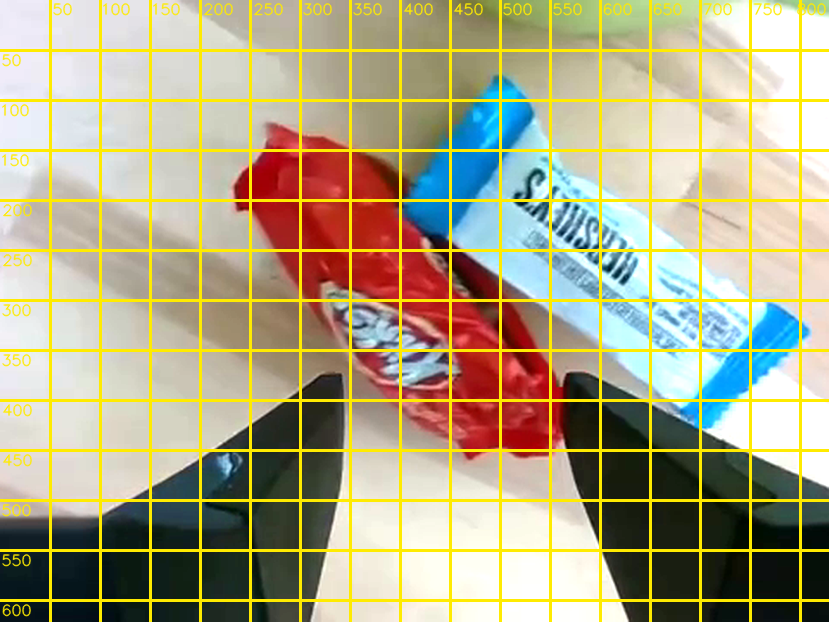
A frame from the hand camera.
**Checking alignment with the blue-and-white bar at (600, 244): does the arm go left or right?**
right

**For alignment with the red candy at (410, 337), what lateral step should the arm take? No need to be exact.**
left: 1cm

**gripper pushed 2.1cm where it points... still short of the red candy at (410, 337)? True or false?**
false

